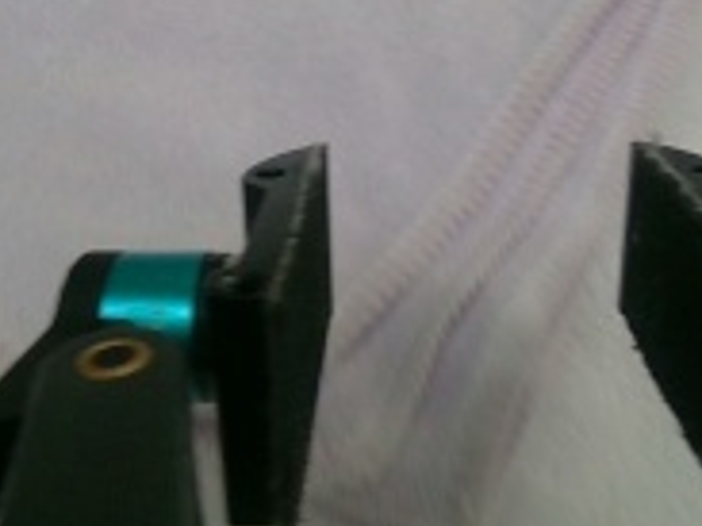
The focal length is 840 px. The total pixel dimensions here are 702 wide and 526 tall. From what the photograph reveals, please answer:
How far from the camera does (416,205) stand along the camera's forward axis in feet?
0.46

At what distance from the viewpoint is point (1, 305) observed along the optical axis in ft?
0.41

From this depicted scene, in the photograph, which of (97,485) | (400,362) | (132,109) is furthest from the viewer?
(132,109)

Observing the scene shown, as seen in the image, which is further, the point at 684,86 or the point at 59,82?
the point at 684,86

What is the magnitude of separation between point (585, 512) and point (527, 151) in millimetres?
62

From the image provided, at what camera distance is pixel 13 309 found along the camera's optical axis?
0.12m

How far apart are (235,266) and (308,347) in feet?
0.04

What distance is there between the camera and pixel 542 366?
15.3cm

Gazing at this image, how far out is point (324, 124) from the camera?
148 mm

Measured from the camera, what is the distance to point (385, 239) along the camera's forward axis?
137 mm

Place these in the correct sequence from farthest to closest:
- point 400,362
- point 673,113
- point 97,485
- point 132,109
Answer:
point 673,113, point 132,109, point 400,362, point 97,485

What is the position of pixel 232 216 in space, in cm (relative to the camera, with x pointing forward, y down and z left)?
(12.6, -0.7, 1.8)

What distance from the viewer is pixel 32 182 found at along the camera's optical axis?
0.14 meters

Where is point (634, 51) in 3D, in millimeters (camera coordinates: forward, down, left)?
(161, -42, -57)

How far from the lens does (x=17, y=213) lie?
0.444 ft

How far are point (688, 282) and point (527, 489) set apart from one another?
70mm

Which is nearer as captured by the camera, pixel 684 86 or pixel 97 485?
pixel 97 485

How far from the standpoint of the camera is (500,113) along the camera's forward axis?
14.8 centimetres

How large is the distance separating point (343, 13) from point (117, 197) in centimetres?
5.9

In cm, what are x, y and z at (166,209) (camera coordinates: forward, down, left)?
(12.7, -0.8, 2.7)

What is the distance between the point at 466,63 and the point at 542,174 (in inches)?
1.03

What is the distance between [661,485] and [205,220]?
87 millimetres
